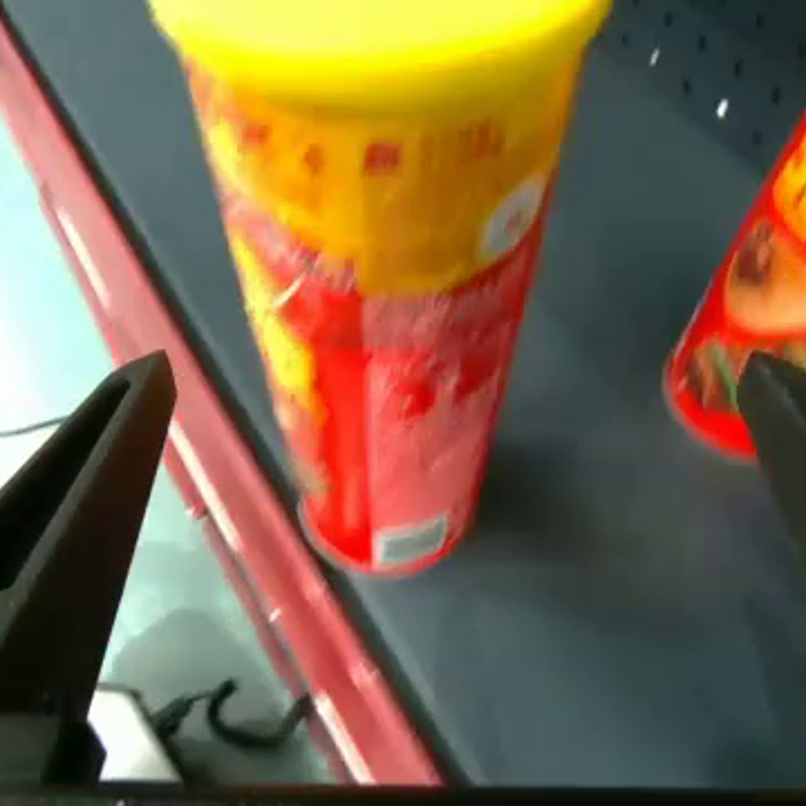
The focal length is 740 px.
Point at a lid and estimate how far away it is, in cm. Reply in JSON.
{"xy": [390, 54], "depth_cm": 8.4}
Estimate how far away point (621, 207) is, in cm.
36.9
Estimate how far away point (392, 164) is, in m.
0.098
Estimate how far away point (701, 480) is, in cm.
28.3
